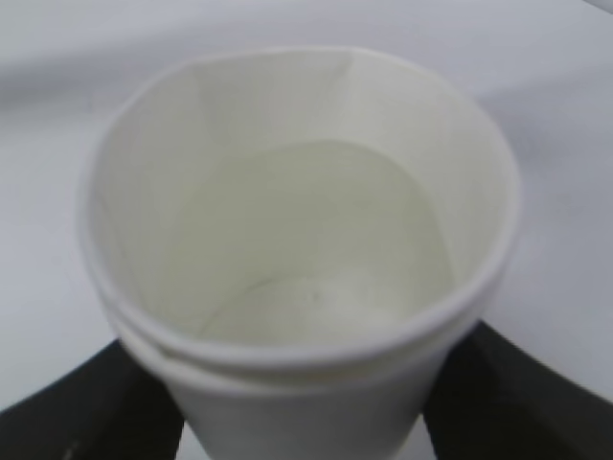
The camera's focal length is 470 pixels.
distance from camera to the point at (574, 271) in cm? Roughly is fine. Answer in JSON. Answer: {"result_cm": 23}
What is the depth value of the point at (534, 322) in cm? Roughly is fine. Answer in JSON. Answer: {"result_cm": 21}
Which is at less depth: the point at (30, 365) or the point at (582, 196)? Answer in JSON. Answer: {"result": "point at (30, 365)"}
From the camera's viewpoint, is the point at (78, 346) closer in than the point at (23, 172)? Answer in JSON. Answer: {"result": true}
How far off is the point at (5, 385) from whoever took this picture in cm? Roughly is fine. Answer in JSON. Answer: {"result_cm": 20}
